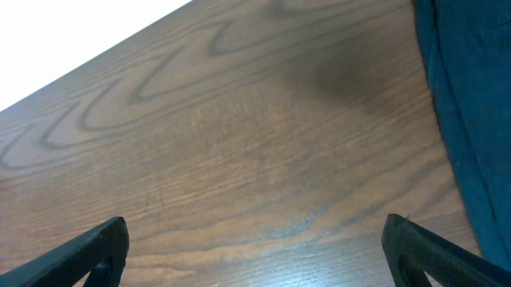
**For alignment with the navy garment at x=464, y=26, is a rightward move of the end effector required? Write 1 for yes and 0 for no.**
1

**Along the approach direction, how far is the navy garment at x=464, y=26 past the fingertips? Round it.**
Around 18 centimetres.

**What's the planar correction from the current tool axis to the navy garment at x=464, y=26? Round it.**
19 centimetres to the right, 7 centimetres up.

